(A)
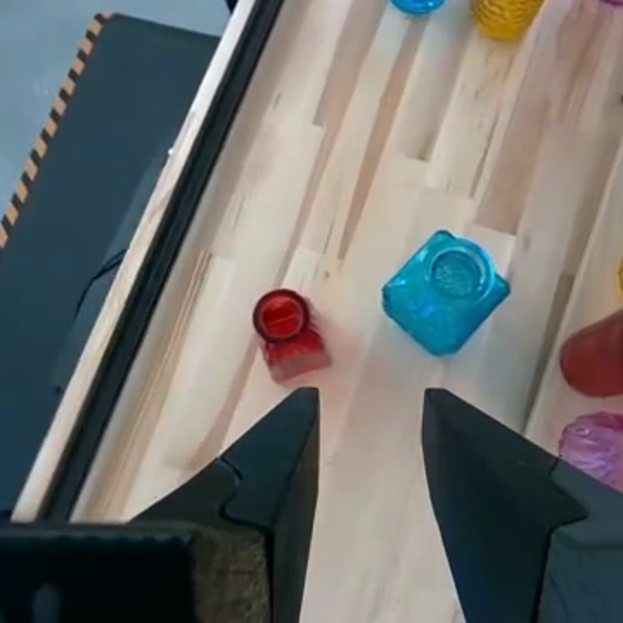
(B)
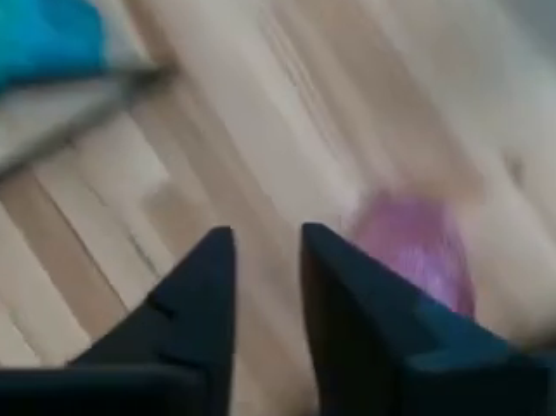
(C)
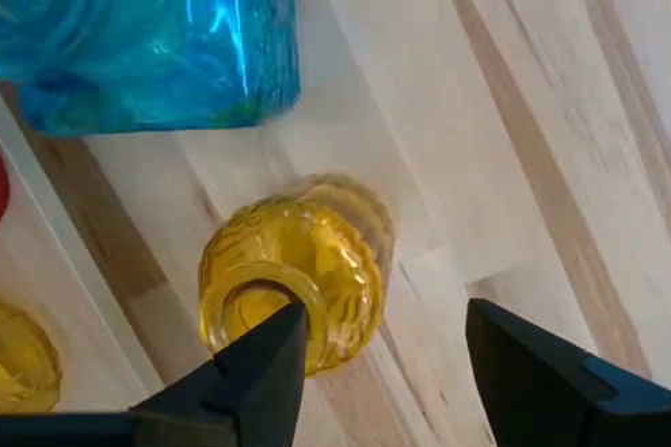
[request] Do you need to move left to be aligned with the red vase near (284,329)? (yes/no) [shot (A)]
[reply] yes
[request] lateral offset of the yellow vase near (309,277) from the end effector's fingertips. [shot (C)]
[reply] left: 0.021 metres
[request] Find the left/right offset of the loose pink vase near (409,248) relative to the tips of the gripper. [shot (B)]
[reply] right: 0.106 metres
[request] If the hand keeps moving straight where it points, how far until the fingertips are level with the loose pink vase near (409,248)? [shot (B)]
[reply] 0.199 metres
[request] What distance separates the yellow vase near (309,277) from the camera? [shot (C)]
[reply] 0.125 metres
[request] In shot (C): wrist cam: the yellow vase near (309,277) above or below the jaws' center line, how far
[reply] up: 0.003 metres
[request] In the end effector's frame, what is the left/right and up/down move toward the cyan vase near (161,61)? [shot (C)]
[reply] left: 0.049 metres and up: 0.059 metres
